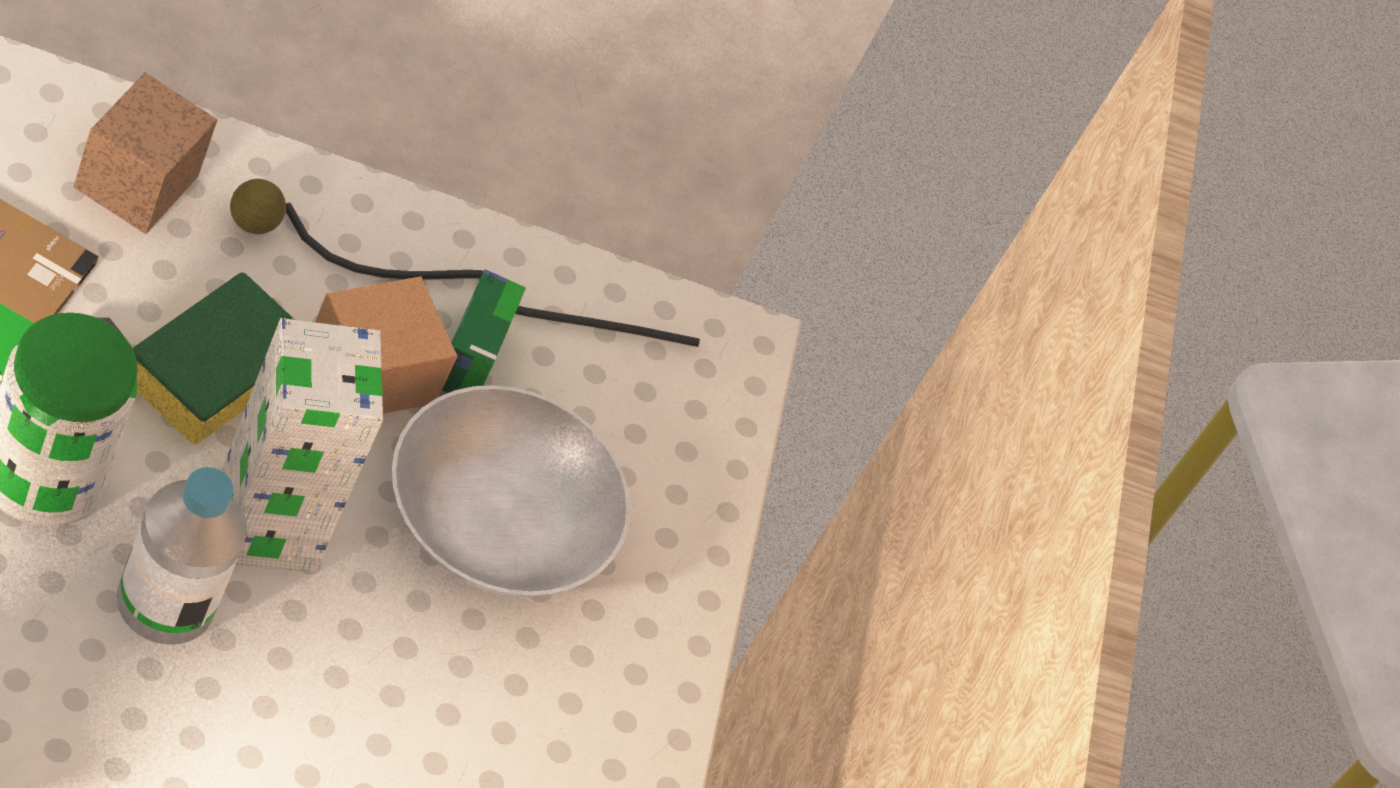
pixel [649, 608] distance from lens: 2.46 m
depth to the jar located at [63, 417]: 2.24 m
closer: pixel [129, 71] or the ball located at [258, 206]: The ball located at [258, 206]
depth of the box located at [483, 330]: 2.48 m
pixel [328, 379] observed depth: 2.24 m
